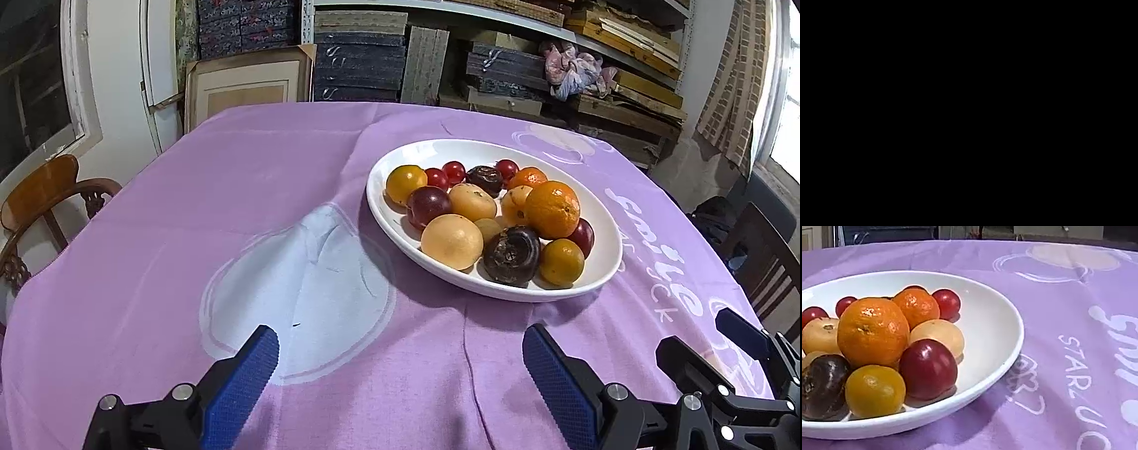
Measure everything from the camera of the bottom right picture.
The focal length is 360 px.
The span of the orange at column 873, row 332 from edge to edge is 48 millimetres.
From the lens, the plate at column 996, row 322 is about 309 millimetres away.
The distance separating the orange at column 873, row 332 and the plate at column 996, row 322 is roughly 131 millimetres.
